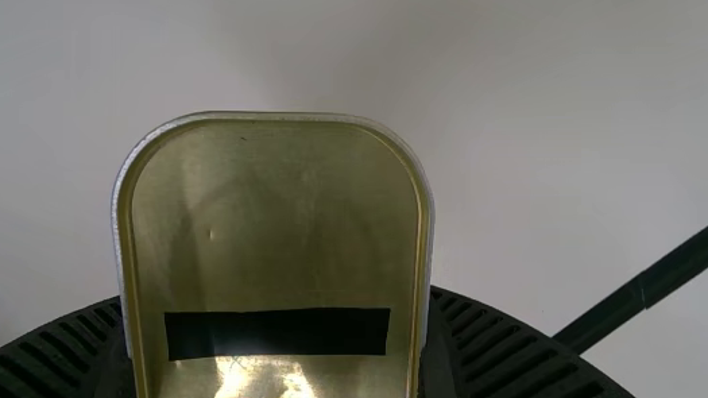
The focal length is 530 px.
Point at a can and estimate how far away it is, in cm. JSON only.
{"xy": [273, 232], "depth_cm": 9.2}
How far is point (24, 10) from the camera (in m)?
0.215
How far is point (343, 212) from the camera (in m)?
0.092
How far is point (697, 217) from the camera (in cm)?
26.1
